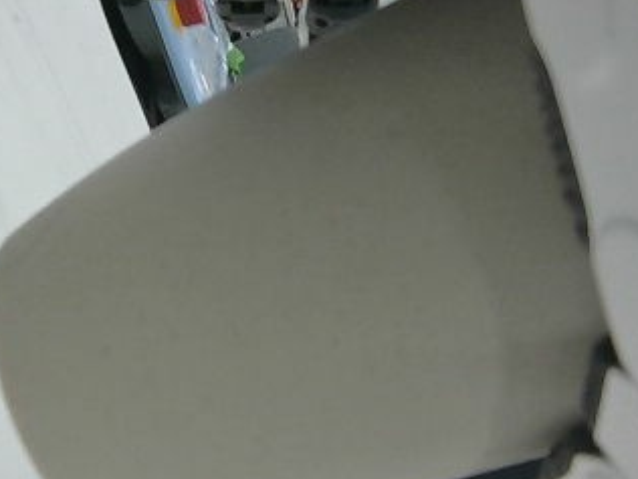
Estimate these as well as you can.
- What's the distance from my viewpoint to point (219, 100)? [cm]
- 12.7 centimeters
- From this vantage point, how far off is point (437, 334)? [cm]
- 10.9 centimeters
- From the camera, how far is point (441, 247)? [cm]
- 10.7 centimeters
